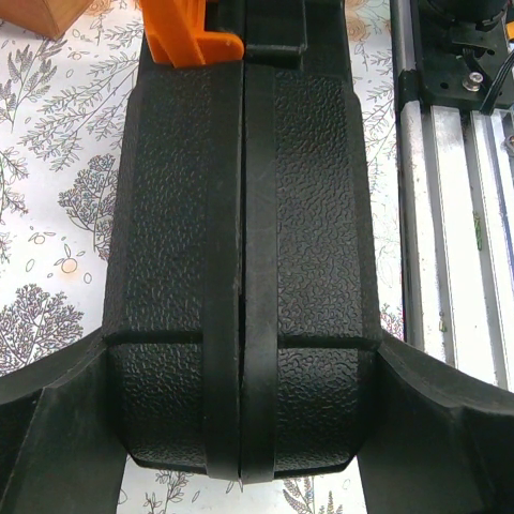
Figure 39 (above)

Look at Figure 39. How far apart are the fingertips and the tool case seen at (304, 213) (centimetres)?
About 6.1 cm.
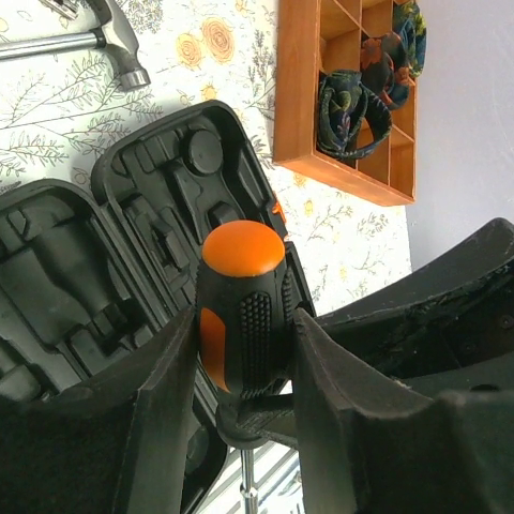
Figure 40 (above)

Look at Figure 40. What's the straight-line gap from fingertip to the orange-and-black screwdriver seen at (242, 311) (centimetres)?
About 3.8 cm.
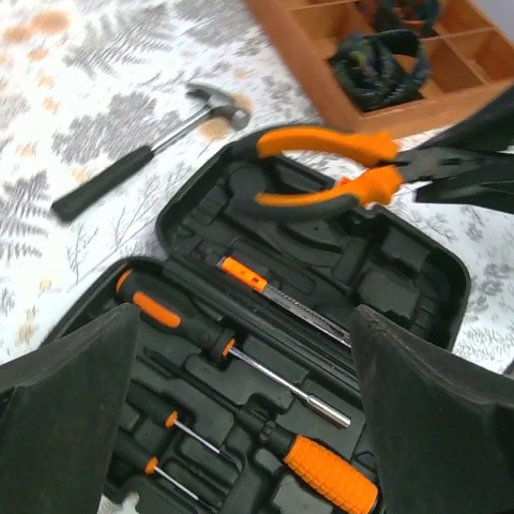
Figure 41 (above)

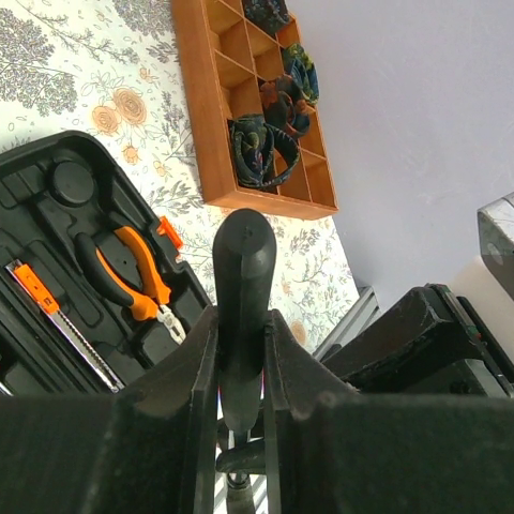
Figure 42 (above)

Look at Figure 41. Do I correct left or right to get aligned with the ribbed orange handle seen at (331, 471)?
Right.
